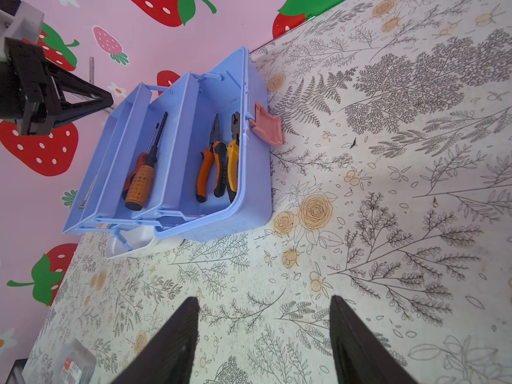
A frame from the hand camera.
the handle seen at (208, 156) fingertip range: 31.3 cm
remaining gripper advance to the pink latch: 24.6 cm
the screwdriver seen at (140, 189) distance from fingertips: 27.6 cm
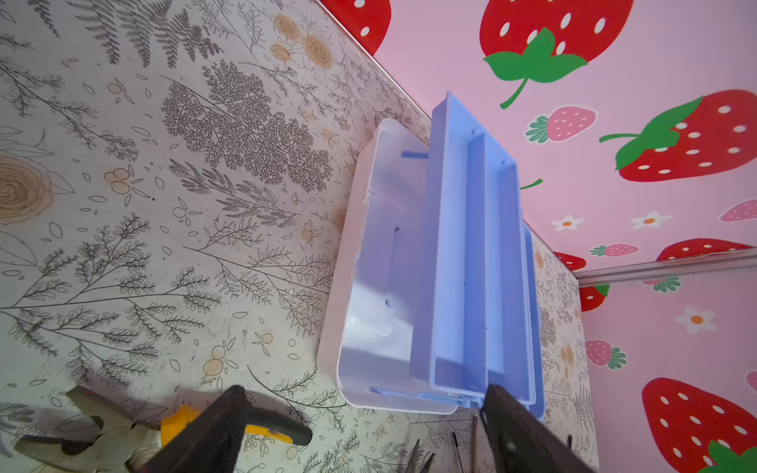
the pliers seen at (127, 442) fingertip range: 16.4 cm
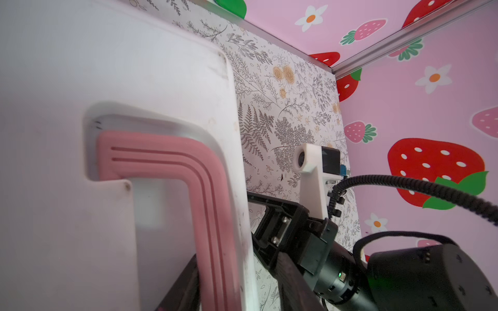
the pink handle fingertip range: 7.3 cm
